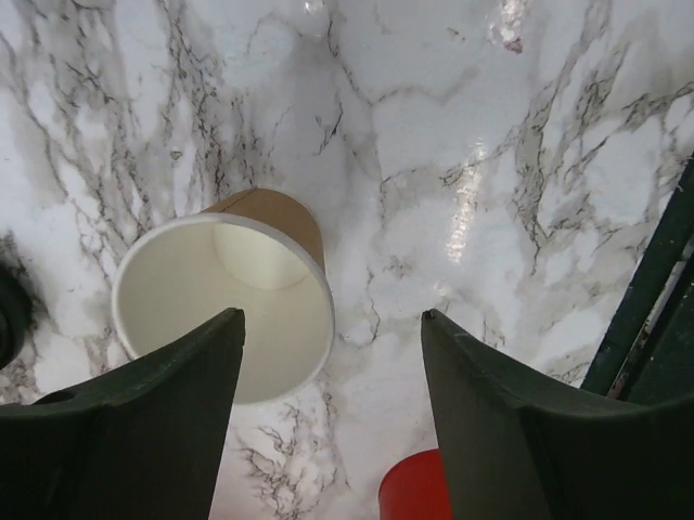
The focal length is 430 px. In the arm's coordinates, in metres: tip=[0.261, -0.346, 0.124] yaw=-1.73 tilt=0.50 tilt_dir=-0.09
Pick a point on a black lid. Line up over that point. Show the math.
Black lid: at (15, 302)
Spot straight below the gripper: (335, 297)
Error right in the picture ~ -0.199 m
Error up in the picture ~ -0.042 m
Picture right, in the arm's axes = (cos(yaw), sin(yaw)) = (cos(-1.73), sin(-1.73)) = (-0.159, -0.987)
Picture up, in the arm's axes = (-sin(yaw), cos(yaw)) = (0.987, -0.159)
Move = error right * picture right + error up * picture up = -0.199 * (-0.159, -0.987) + (-0.042) * (0.987, -0.159) = (-0.010, 0.203) m
New position = tip + move = (0.261, -0.346) + (-0.010, 0.203) = (0.251, -0.143) m
Length of the move = sqrt((-0.010)**2 + 0.203**2) = 0.203 m
Lined up before moving (within 0.02 m)? 0.203 >= 0.02, so no
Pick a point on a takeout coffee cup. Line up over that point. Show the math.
Takeout coffee cup: at (246, 255)
Spot straight below the gripper: (335, 297)
Error right in the picture ~ -0.060 m
Error up in the picture ~ -0.017 m (measured parallel to the ground, though from here the point appears above the landing spot)
Picture right, in the arm's axes = (cos(yaw), sin(yaw)) = (cos(-1.73), sin(-1.73)) = (-0.159, -0.987)
Picture up, in the arm's axes = (-sin(yaw), cos(yaw)) = (0.987, -0.159)
Move = error right * picture right + error up * picture up = -0.060 * (-0.159, -0.987) + (-0.017) * (0.987, -0.159) = (-0.007, 0.062) m
New position = tip + move = (0.261, -0.346) + (-0.007, 0.062) = (0.254, -0.284) m
Length of the move = sqrt((-0.007)**2 + 0.062**2) = 0.062 m
Lined up before moving (within 0.02 m)? 0.062 >= 0.02, so no
